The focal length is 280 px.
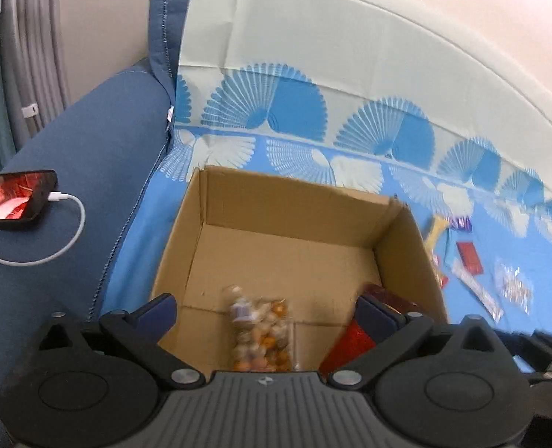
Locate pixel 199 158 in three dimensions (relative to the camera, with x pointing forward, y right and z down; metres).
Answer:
(0.545, -0.158, -0.137)

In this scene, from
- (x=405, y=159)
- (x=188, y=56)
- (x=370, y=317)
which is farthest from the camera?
(x=405, y=159)

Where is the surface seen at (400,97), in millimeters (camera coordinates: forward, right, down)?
(538, 288, -293)

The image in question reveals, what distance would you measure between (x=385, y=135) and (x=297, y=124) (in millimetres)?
215

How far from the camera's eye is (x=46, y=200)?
0.198 metres

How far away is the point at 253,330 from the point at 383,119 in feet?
1.767

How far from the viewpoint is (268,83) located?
0.520m

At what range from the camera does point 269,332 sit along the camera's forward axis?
282 mm

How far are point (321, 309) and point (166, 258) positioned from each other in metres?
0.204

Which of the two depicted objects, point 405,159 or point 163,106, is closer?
point 163,106

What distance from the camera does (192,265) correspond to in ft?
1.114

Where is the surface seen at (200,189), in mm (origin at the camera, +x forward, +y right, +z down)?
(339, -95, -45)

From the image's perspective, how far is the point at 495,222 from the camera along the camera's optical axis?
1.926 feet

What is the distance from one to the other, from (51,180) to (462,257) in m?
0.688

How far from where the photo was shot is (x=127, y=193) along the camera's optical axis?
35.6 cm

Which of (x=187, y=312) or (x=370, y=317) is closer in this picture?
(x=370, y=317)

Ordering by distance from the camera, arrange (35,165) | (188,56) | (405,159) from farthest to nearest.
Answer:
1. (405,159)
2. (188,56)
3. (35,165)

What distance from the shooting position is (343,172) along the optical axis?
1.933 ft

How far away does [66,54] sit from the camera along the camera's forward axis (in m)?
0.565

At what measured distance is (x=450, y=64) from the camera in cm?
47.9

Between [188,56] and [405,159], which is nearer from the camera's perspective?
[188,56]

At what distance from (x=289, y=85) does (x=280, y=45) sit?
0.090m

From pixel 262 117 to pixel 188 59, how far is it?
0.671 feet
